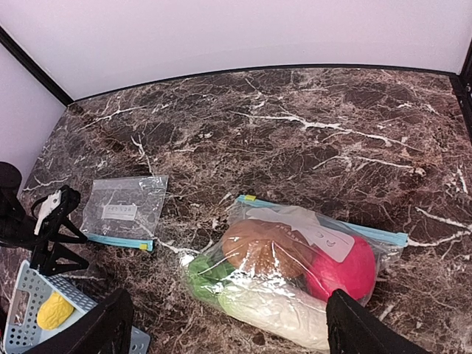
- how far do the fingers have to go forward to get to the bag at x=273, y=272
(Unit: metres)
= 0.091
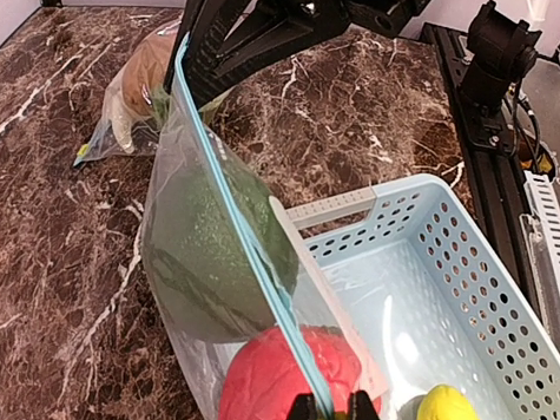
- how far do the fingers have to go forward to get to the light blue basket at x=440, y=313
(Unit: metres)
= 0.203
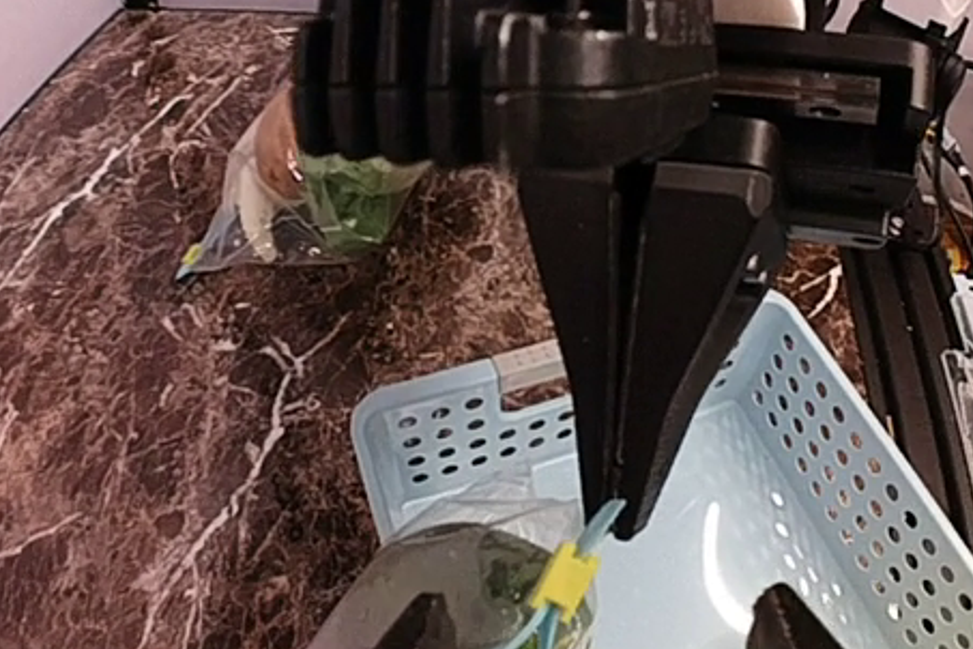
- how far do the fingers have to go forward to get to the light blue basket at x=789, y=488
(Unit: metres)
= 0.210
